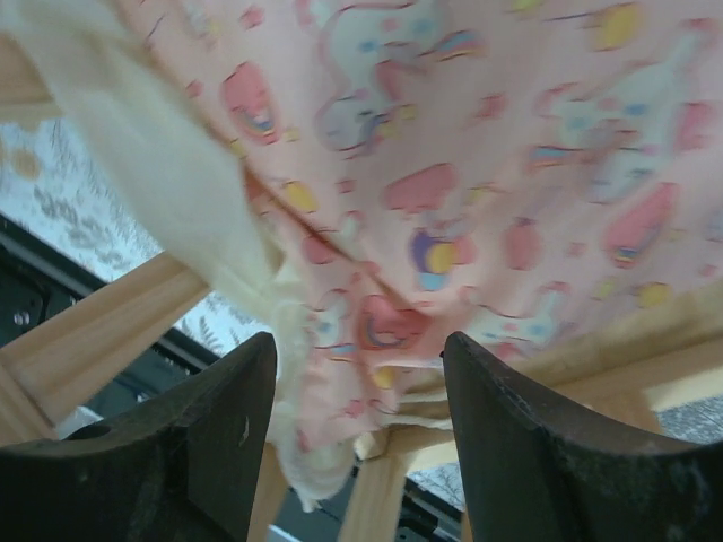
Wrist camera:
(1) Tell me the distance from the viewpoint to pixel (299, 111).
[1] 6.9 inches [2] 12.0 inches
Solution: [1]
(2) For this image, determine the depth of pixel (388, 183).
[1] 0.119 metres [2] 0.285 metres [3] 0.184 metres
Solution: [3]
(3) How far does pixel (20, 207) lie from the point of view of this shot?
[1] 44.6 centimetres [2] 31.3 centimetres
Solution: [1]
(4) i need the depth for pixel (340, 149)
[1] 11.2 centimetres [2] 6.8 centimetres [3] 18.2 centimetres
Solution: [3]
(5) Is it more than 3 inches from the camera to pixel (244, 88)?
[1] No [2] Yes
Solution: [2]
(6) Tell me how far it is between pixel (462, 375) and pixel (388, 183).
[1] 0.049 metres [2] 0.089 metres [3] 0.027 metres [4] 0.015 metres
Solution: [2]
